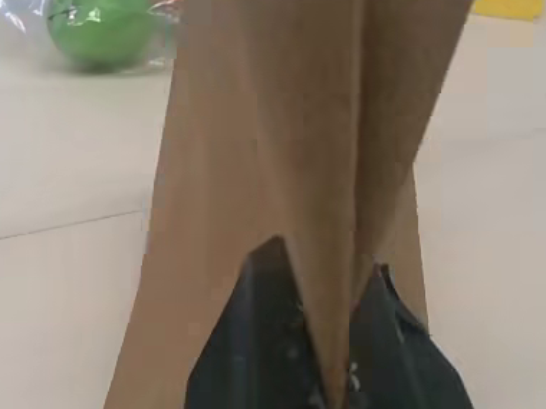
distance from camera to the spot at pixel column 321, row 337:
66 millimeters.
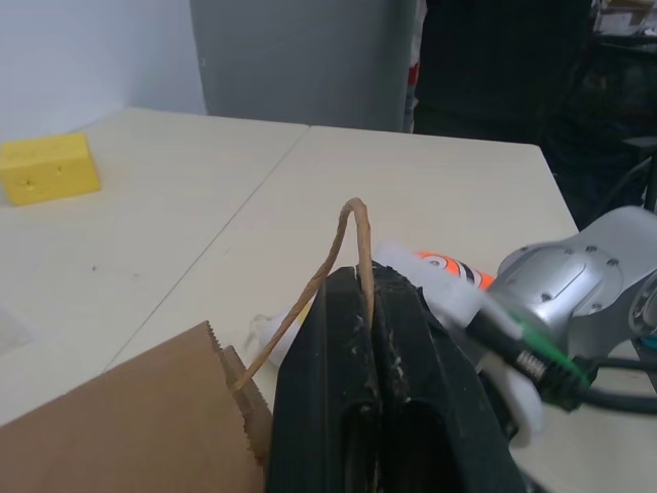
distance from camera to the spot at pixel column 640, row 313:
211 millimeters.
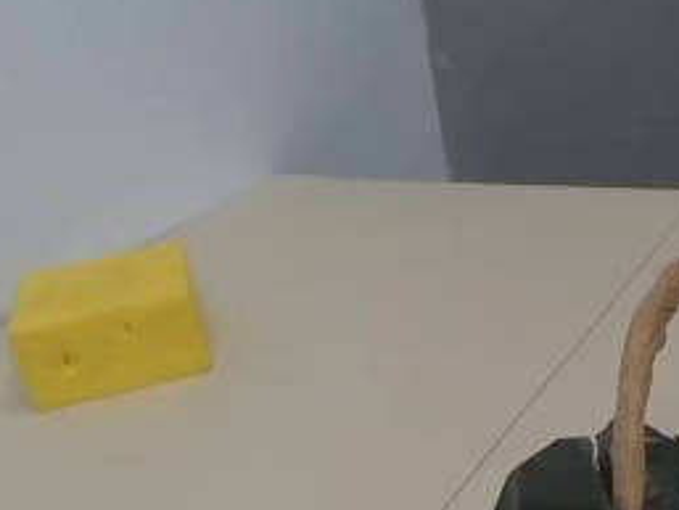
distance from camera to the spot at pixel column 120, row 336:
646 millimeters.
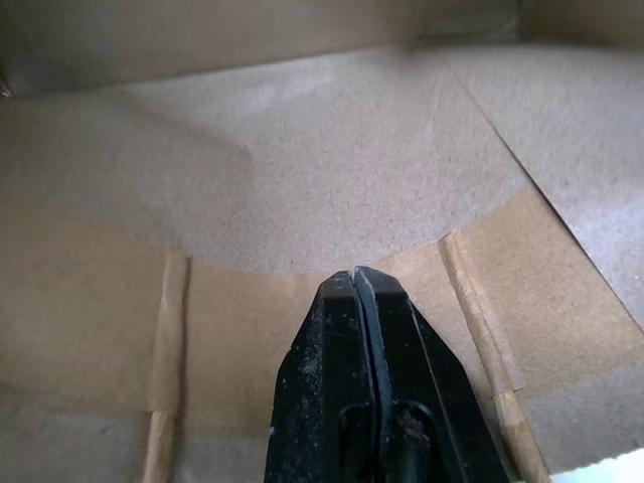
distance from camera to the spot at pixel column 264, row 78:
184 millimeters.
